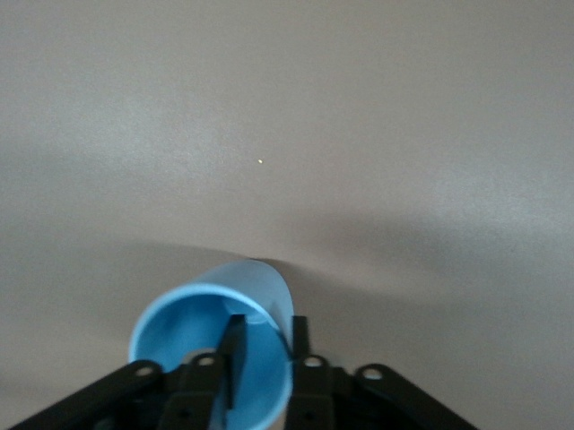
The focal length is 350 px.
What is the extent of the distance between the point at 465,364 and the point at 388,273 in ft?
0.303

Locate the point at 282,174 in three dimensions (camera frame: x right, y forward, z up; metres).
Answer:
(-0.006, 0.252, 0.032)

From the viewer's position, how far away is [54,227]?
25.5cm

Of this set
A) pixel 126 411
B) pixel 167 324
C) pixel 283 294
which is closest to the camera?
pixel 126 411

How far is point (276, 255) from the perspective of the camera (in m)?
0.257

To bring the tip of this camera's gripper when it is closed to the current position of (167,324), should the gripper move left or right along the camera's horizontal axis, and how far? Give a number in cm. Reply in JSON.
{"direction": "left", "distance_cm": 5.0}

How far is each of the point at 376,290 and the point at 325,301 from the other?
0.039m

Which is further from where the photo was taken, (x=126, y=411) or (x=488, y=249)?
(x=488, y=249)

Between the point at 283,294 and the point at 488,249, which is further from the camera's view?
the point at 488,249

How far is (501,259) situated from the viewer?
0.257 meters

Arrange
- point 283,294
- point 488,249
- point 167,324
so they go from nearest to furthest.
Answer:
1. point 167,324
2. point 283,294
3. point 488,249

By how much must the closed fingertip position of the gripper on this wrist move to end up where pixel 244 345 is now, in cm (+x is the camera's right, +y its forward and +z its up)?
(-1.0, -0.6, 0.5)

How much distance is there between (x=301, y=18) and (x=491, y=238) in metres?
0.211

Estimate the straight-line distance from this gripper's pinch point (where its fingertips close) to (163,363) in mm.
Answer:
51

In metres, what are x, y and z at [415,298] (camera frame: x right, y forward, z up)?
(0.094, 0.259, -0.060)

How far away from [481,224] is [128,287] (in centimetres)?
26.6

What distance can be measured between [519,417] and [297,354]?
245 mm

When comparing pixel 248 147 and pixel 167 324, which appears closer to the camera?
pixel 167 324

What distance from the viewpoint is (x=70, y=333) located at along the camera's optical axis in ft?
0.857

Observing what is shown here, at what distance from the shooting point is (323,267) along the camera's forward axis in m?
0.257

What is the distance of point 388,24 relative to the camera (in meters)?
0.244

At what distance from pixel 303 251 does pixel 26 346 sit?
0.223 m

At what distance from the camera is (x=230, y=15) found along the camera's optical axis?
0.800ft

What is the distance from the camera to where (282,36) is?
0.245m

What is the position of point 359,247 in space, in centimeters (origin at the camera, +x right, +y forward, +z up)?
(5.1, 25.6, -2.1)

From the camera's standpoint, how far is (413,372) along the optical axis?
0.263 meters

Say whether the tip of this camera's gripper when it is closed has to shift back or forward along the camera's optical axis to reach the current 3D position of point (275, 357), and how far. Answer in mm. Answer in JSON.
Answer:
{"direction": "forward", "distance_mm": 28}
